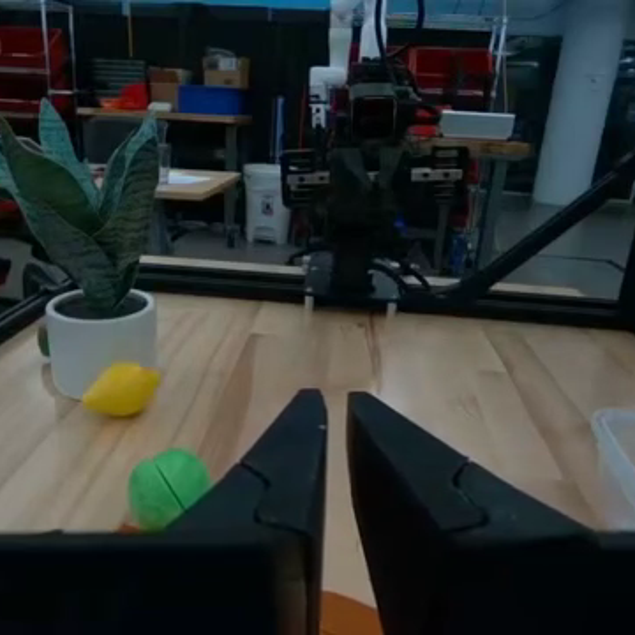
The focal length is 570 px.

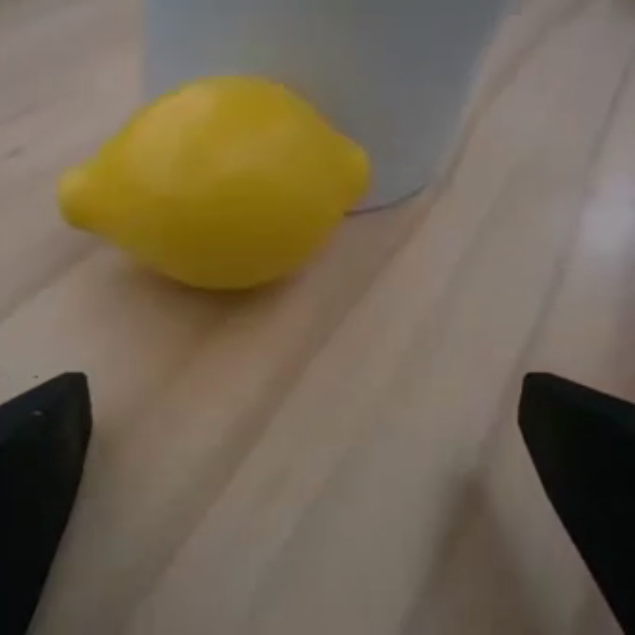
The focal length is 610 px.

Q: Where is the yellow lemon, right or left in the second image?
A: Left.
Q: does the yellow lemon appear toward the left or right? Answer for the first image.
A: Left.
